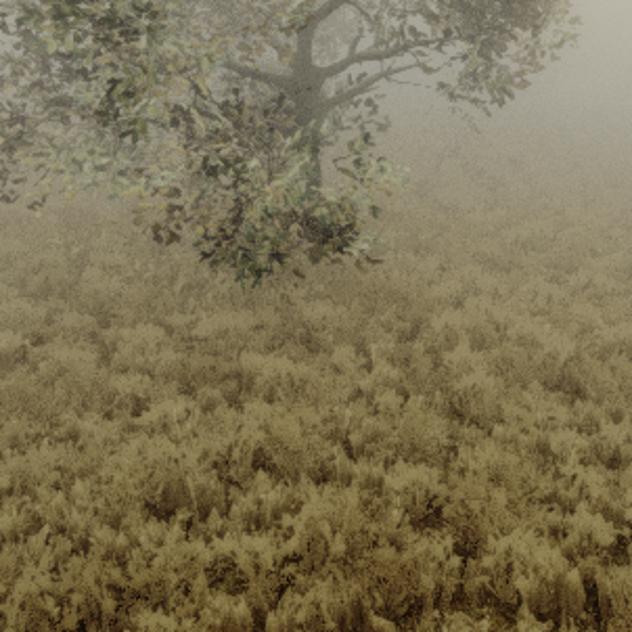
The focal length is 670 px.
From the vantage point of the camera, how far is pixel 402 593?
17.5 ft

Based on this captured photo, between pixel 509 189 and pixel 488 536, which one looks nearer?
pixel 488 536

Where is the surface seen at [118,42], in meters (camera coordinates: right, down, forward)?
(-1.97, -2.79, 6.89)

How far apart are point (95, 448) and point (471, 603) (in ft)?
11.7

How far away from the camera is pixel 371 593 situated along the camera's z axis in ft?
17.9

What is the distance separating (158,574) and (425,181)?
15129 millimetres

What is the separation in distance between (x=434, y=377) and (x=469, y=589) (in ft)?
11.0

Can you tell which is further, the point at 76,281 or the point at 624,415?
the point at 76,281

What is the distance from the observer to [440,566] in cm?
596

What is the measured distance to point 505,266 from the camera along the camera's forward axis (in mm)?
12546

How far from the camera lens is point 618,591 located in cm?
471

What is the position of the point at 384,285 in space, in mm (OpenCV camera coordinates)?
(1125, -515, 10720)

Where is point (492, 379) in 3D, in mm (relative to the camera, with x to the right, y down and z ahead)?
(2089, 719, 7850)

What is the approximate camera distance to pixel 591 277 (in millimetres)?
11263

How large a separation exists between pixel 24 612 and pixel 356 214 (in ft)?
16.6

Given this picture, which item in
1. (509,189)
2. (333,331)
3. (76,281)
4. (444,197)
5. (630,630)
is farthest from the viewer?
(509,189)

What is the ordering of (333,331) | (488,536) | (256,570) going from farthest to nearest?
(333,331) → (256,570) → (488,536)

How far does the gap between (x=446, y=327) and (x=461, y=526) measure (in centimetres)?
400

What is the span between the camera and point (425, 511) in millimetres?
6408

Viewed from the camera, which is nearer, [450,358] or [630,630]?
[630,630]

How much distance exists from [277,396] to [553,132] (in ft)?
99.6

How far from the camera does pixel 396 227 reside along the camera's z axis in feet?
46.6

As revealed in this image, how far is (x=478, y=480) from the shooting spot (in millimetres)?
5859
